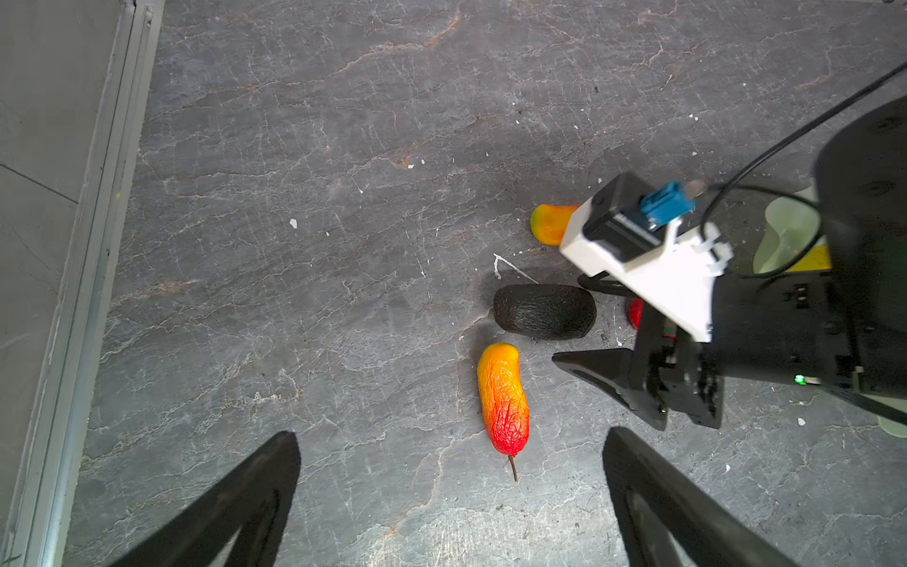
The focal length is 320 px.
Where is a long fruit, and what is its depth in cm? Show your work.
Position in the image: (505, 406)
Opposite edges: (483, 416), (528, 408)
Size in the image = √((528 − 483)² + (416 − 408)²) = 46 px
Real size ≈ 3.6 cm
Depth = focal length × real size / size in the image = 320 × 3.6 / 46 = 25.0 cm
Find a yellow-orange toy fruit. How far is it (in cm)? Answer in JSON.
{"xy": [549, 221], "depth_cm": 29.5}
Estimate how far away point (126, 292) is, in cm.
27.5
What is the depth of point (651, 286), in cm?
17.3
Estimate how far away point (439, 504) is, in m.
0.261
